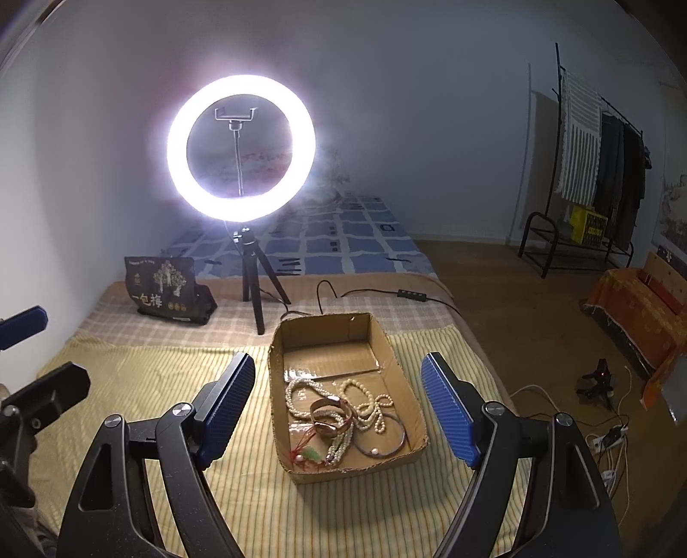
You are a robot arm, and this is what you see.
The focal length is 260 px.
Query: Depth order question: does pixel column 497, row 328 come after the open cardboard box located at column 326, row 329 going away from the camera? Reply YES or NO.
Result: YES.
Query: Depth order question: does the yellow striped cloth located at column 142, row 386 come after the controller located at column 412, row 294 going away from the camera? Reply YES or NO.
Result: NO.
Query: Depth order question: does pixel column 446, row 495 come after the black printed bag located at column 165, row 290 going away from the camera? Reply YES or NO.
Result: NO.
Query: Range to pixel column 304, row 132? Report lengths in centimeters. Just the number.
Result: 37.1
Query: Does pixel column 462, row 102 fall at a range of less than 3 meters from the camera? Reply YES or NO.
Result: YES.
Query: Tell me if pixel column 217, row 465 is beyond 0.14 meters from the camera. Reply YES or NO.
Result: YES.
